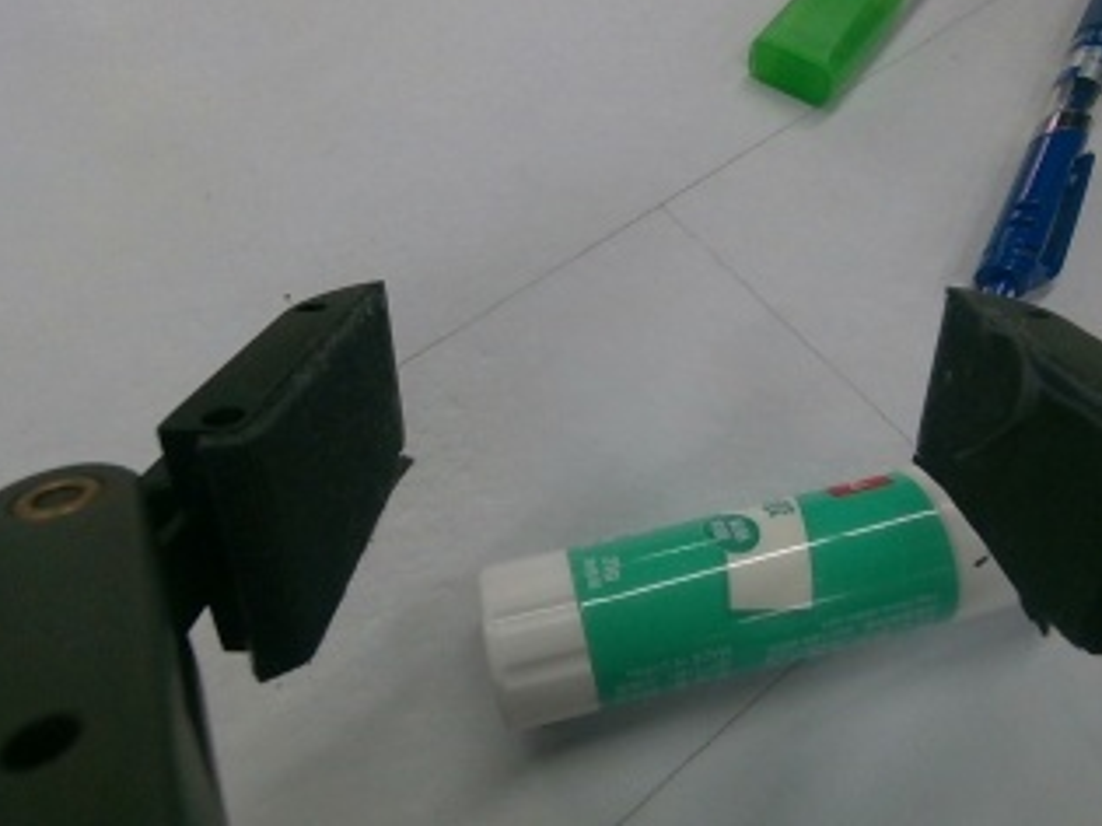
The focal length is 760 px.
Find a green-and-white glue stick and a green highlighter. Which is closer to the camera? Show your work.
Green-and-white glue stick: at (624, 621), depth ~ 11.0 cm
Green highlighter: at (816, 47), depth ~ 18.4 cm
Depths: 11.0 < 18.4
Answer: green-and-white glue stick
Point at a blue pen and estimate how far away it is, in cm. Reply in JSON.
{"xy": [1023, 264], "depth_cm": 15.8}
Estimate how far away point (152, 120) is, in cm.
19.1
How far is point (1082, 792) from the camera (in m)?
0.121
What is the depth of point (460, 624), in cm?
13.4
